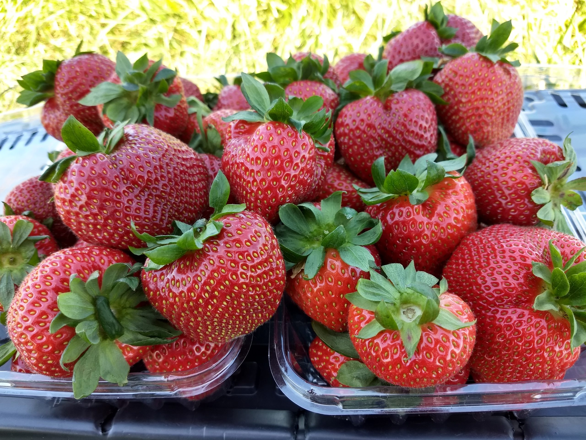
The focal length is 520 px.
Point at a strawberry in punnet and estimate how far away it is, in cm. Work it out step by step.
Pixel: (215, 271)
Endpoints: (170, 321), (264, 219)
Size in the image = sqrt((264 - 170)^2 + (321 - 219)^2) = 139 px
Actual size ≈ 4.4 cm
Depth = focal length * actual size / size in the image = 520 * 4.4 / 139 = 16.5 cm
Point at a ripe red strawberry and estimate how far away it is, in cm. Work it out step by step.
Pixel: (82, 317)
Endpoints: (7, 329), (148, 307)
Size in the image = sqrt((148 - 7)^2 + (329 - 307)^2) = 143 px
Actual size ≈ 4.5 cm
Depth = focal length * actual size / size in the image = 520 * 4.5 / 143 = 16.4 cm
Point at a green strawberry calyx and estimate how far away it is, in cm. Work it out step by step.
Pixel: (107, 325)
Endpoints: (77, 397), (137, 263)
Size in the image = sqrt((137 - 77)^2 + (397 - 263)^2) = 147 px
Actual size ≈ 4.7 cm
Depth = focal length * actual size / size in the image = 520 * 4.7 / 147 = 16.6 cm
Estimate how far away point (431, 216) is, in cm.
18.4
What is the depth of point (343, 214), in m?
0.177
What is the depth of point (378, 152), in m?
0.220
